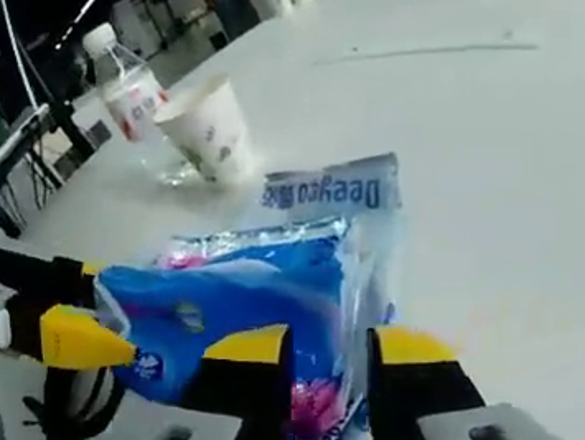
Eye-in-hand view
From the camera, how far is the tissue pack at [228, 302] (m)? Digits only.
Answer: 0.15
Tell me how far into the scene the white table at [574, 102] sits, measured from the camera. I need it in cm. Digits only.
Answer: 18
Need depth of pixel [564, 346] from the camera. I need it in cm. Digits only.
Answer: 10
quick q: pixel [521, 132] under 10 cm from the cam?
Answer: no
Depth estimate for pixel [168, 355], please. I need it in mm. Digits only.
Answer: 160
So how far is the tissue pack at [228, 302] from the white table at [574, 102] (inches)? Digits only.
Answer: 10
